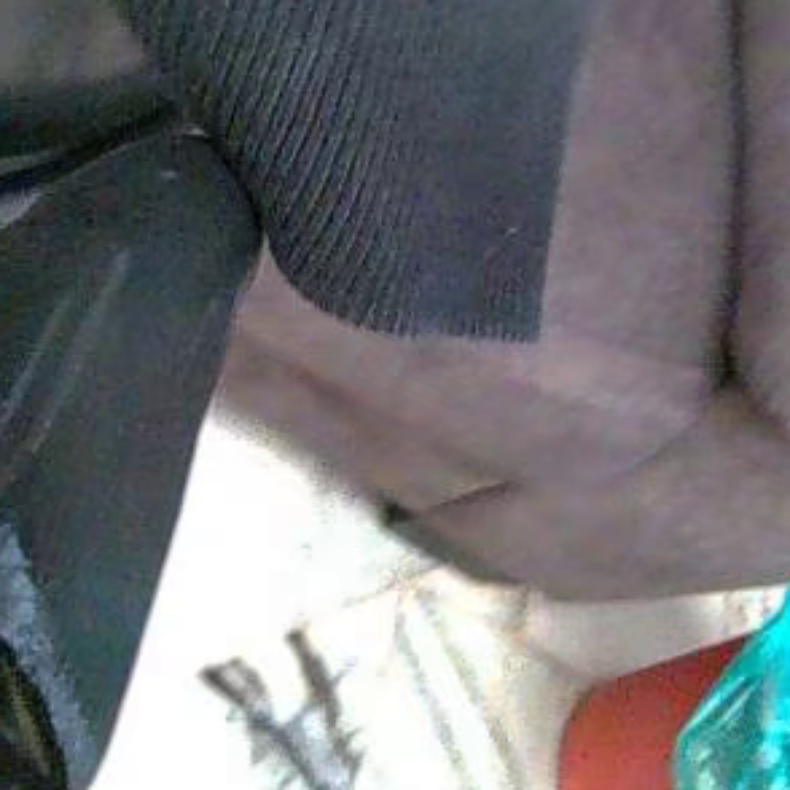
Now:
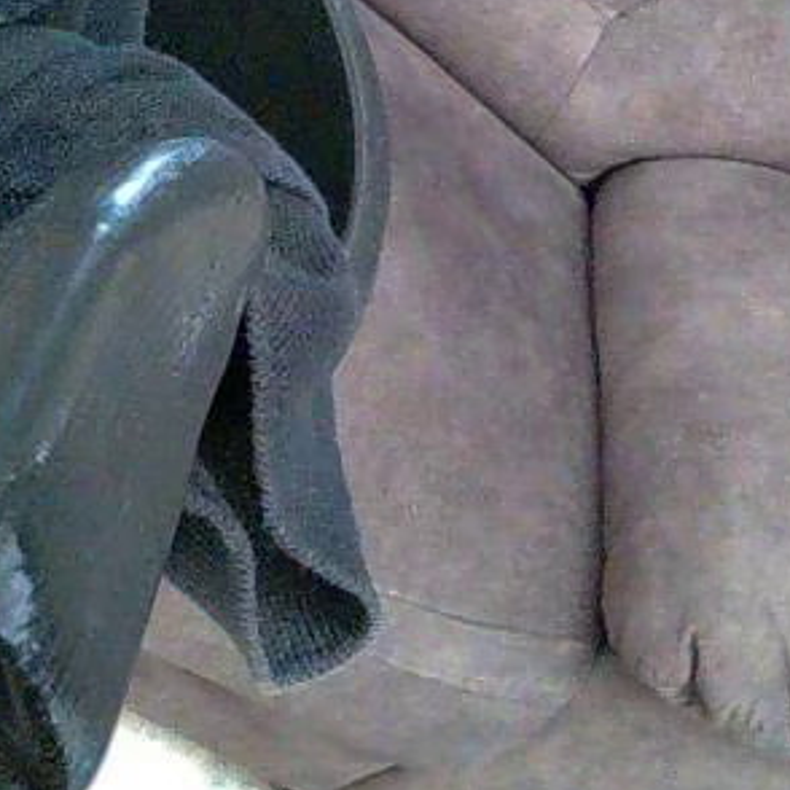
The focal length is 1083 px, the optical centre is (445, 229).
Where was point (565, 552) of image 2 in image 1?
[697, 281]
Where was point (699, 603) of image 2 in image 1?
out of view
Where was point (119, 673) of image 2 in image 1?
on the gripper
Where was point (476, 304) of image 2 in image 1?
[621, 22]
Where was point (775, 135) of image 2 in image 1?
out of view
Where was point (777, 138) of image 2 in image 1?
out of view
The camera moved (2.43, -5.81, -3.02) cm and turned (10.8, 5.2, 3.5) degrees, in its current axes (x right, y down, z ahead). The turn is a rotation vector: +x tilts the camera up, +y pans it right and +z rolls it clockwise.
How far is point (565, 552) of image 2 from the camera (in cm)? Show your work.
Match in image 1: (697, 281)
Lens distortion: small
Without the rotation = (697, 281) rotated by (-10.8, -5.2, -3.5) degrees = (609, 474)
Disparity in y = 474 - 552 = -78 px
Pixels from centre = 474 - 229 = 245 px
Depth = (focal length × move down - pixels from centre × move ahead) / disparity = (1083 × (-5.81) - 245 × (-3.02)) / (-78) = (-6292.23 - (-739.9)) / (-78) = -5552.33 / (-78) = 71.2 cm
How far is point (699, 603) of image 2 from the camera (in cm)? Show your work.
Match in image 1: out of view, so can't triangulate
Depth by eye ≈ 65.3 cm
